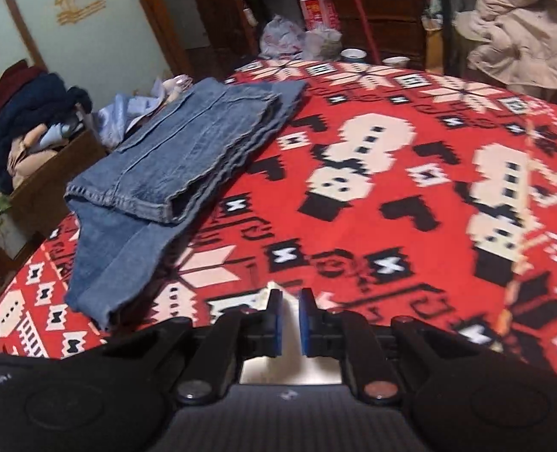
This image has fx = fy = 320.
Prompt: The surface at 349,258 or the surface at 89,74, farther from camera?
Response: surface at 89,74

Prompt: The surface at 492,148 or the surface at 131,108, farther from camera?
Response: surface at 131,108

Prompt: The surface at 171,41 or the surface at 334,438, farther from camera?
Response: surface at 171,41

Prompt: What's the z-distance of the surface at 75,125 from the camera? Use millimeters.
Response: 992

